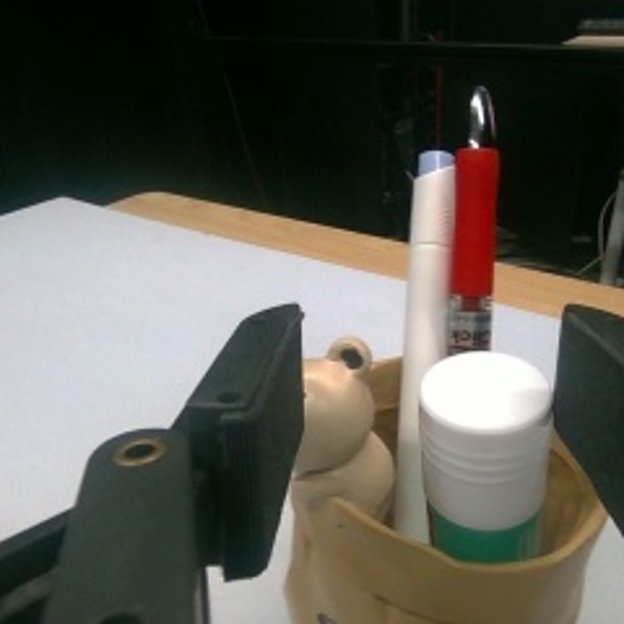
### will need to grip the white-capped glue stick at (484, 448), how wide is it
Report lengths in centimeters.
2.1 centimeters

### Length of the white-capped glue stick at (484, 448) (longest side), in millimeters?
38 millimeters

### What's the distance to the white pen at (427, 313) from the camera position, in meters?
0.155 meters

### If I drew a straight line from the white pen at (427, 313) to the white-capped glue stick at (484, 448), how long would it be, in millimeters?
69 millimeters

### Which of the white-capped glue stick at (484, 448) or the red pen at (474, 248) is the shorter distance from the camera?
The white-capped glue stick

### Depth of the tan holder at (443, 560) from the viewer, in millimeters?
109 millimeters

